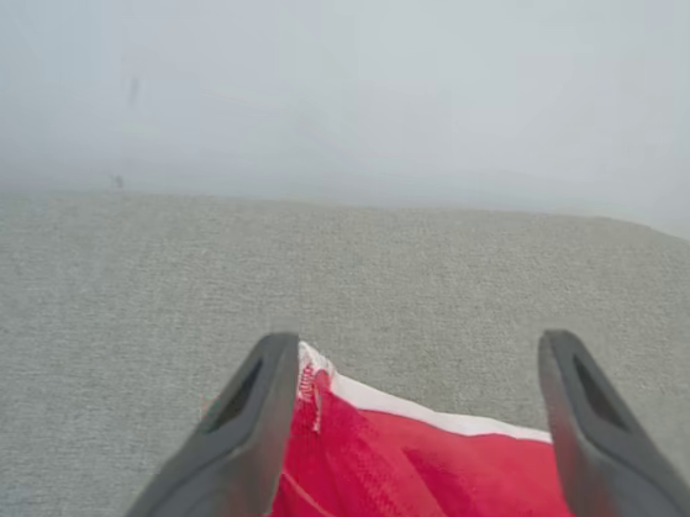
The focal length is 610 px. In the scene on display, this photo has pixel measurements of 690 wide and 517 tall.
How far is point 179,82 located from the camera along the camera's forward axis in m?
0.49

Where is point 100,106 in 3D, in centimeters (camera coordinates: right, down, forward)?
(-18.7, -11.7, 50.5)

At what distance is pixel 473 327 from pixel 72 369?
7.49 inches

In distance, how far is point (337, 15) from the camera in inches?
17.76

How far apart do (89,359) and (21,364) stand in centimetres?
2.7

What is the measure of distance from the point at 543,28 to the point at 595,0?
0.04 metres

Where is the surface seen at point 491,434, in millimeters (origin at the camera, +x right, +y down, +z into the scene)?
(56, 68, 226)

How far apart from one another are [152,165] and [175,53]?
0.11 m

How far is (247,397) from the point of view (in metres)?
0.09

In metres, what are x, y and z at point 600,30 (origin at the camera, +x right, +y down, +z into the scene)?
(0.196, -0.177, 0.451)

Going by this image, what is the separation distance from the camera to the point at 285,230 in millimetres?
375

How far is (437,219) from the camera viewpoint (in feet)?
1.32

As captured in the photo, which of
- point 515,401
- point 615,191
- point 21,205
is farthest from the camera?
point 615,191

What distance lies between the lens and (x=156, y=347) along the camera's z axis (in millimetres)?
292

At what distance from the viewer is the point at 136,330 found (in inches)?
11.79

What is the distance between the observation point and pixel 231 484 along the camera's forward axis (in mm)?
80

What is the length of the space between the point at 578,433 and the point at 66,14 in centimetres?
48.1

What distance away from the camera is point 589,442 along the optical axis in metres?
0.07

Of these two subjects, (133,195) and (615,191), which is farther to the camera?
(615,191)

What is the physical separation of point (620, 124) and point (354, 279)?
31.1 centimetres

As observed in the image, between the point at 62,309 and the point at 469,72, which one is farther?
the point at 469,72

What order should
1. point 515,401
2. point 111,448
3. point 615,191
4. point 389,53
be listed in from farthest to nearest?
point 615,191 → point 389,53 → point 515,401 → point 111,448
